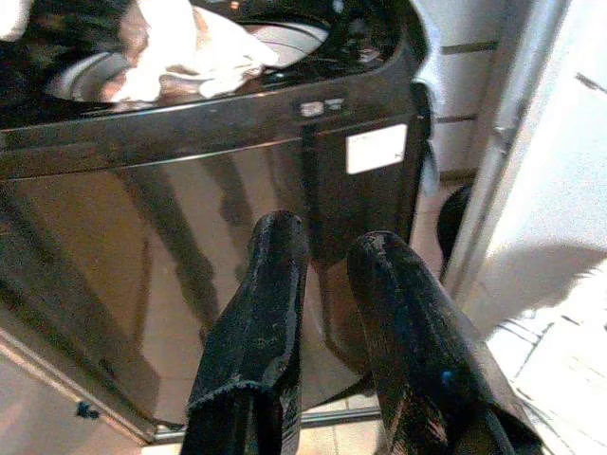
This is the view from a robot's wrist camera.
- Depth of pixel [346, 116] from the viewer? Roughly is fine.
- 0.37 metres
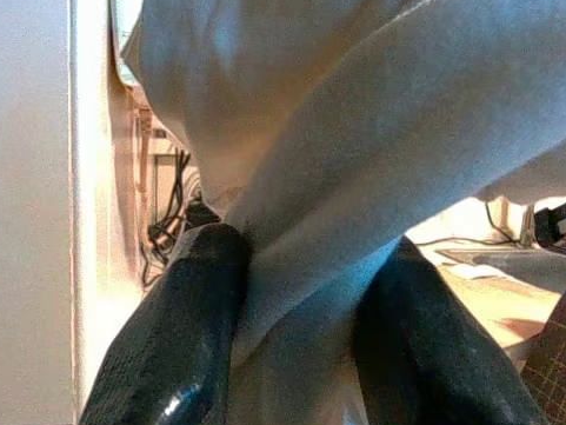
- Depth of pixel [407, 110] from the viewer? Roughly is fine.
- 0.06 metres
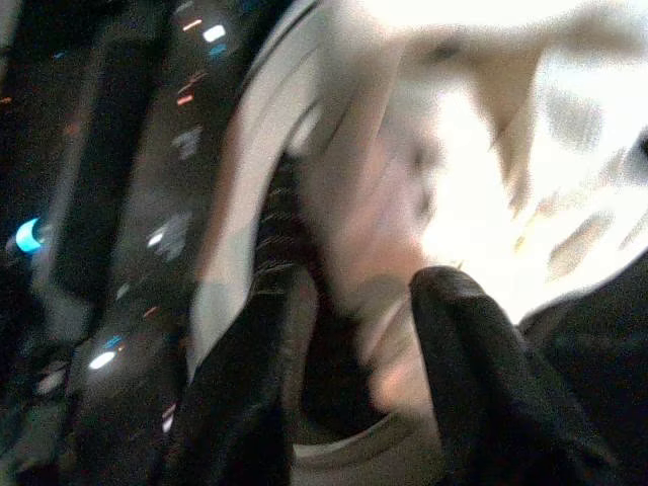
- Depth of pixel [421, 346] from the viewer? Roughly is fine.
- 0.10 metres
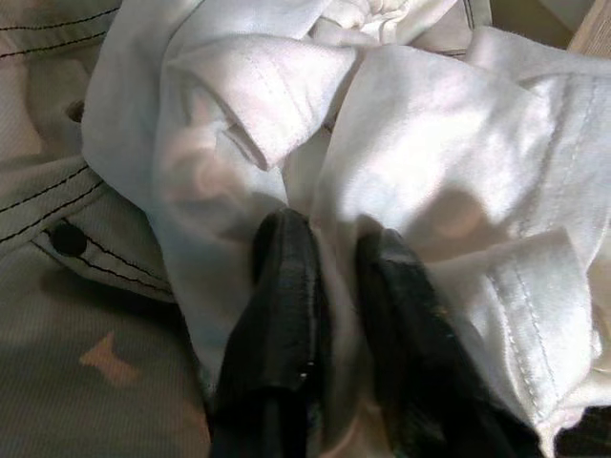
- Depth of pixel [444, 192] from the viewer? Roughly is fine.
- 0.10 metres
